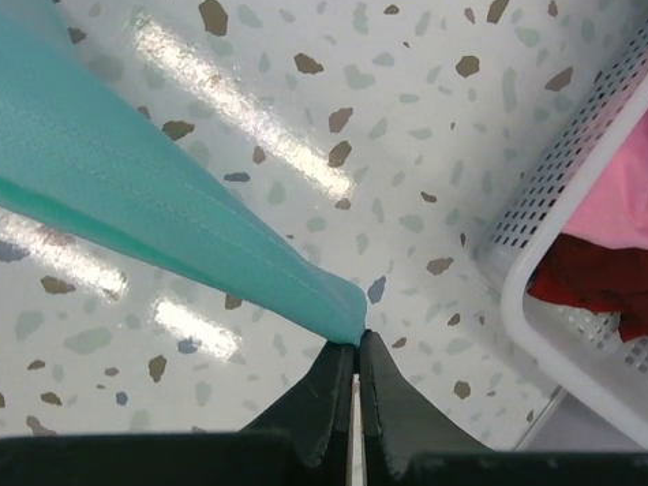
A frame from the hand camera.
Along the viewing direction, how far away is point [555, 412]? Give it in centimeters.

Approx. 47.7 cm

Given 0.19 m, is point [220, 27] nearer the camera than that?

No

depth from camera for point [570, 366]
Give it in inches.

Approx. 13.0 in

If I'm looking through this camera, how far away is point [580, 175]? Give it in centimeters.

Approx. 30.2 cm

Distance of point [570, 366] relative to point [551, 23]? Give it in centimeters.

Approx. 24.8 cm

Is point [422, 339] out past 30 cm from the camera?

Yes

